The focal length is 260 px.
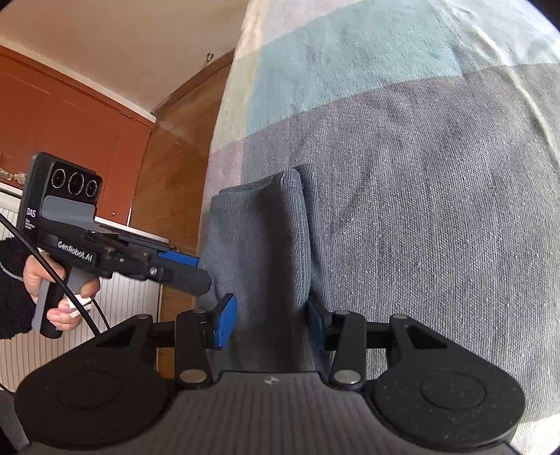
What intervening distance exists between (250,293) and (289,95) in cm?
19.4

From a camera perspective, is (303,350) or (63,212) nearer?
(303,350)

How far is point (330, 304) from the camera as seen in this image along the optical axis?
16.2 centimetres

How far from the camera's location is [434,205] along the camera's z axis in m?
0.13

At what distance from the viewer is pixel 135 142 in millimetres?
1549

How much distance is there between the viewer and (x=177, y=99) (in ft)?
4.90

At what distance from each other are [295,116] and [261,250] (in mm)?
128

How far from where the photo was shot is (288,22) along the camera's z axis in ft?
0.91

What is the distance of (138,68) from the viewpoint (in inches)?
46.62

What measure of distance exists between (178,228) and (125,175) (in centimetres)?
76.2

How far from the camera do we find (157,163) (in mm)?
1469

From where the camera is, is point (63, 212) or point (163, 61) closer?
point (63, 212)

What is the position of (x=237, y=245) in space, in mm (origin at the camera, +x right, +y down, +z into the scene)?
(-28, 4, 213)

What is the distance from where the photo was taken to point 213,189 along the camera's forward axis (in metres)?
0.27

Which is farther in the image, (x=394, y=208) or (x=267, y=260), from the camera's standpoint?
(x=267, y=260)

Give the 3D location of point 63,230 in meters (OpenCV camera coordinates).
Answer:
(-0.148, -0.008, 0.142)

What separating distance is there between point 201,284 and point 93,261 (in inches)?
3.08

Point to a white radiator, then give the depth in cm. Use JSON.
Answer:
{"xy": [116, 301], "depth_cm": 91.7}

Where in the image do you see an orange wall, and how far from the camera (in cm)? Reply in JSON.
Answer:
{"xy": [70, 116], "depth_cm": 113.8}
